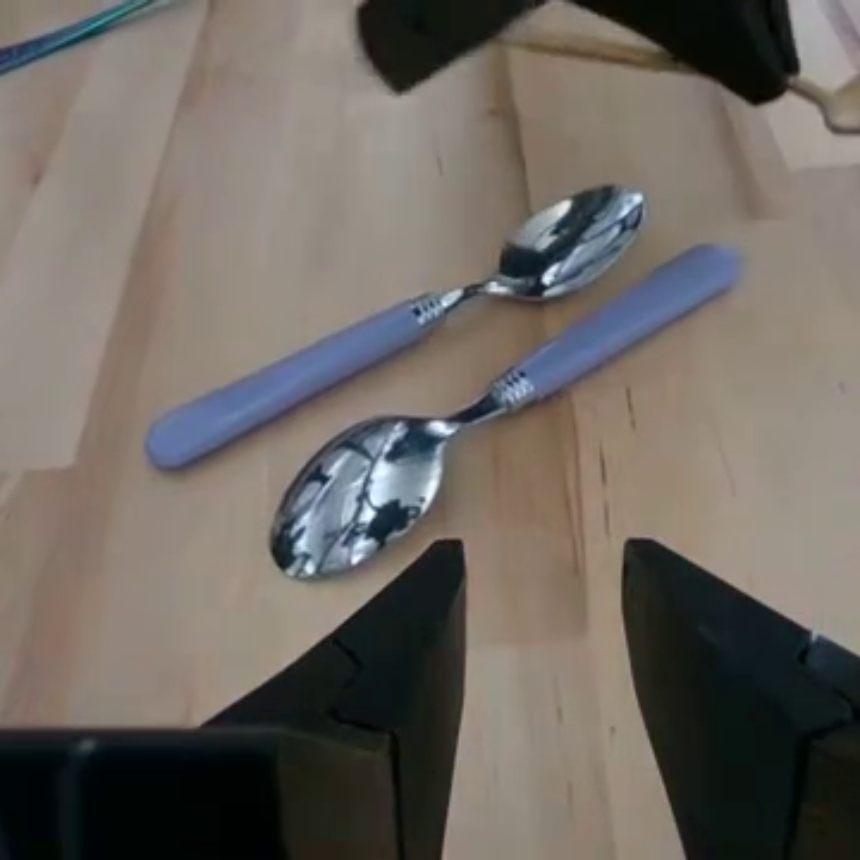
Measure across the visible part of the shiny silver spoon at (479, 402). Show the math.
Actual size ≈ 15.2 cm
Edge pixels: (272, 558), (670, 260)
Size in the image = √((670 − 272)² + (558 − 260)²) = 497 px
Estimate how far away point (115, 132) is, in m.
0.314
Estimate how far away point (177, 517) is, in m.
0.210
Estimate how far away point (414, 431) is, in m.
0.212
